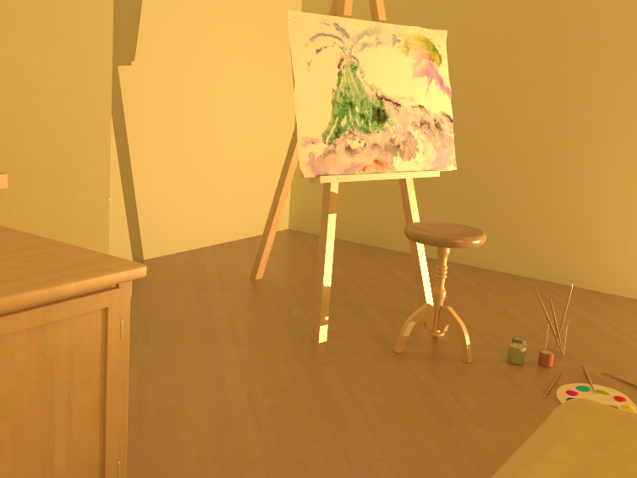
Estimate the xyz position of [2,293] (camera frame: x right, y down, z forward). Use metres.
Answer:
(-0.59, 0.10, 1.39)

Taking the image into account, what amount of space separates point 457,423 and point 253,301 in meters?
1.52

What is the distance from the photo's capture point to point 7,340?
1429 millimetres

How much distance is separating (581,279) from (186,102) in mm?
2662

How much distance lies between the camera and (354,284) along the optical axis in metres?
4.36

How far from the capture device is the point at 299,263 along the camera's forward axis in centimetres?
476

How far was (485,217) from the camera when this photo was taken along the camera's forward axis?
16.1ft

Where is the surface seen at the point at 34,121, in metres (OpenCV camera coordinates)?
(-0.84, -0.35, 2.17)

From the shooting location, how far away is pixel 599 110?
14.5ft

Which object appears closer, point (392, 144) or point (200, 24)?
point (392, 144)

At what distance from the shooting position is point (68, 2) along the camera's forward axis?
2.19 m

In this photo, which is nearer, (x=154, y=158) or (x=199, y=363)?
(x=199, y=363)

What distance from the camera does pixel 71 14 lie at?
221 cm

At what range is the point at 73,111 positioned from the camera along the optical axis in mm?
2277

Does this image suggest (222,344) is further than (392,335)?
No

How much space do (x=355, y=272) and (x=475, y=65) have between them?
1.54 m

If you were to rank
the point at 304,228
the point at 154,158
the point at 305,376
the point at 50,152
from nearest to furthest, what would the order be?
the point at 50,152, the point at 305,376, the point at 154,158, the point at 304,228

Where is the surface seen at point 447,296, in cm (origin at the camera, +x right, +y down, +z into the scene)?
(72, 32, 425)

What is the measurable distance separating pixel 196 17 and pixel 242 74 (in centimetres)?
58

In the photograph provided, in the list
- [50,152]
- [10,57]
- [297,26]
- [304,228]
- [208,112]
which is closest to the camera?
[10,57]

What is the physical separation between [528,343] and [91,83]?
232 cm

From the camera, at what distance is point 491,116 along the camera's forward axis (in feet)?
15.7

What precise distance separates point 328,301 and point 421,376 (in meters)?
0.56
